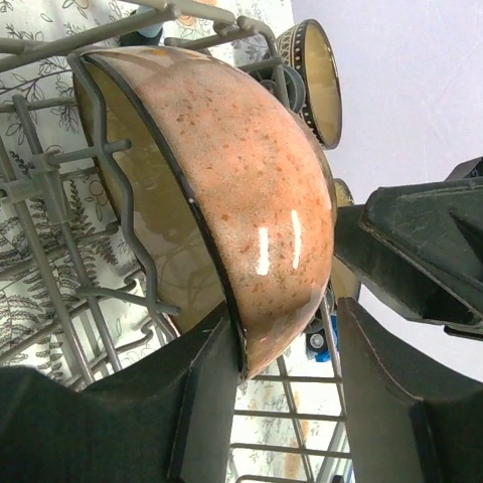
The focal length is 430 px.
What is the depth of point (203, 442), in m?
0.081
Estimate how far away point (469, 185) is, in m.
0.168
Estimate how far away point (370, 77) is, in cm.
56.4
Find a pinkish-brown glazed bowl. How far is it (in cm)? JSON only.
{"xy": [219, 165], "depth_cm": 11.4}
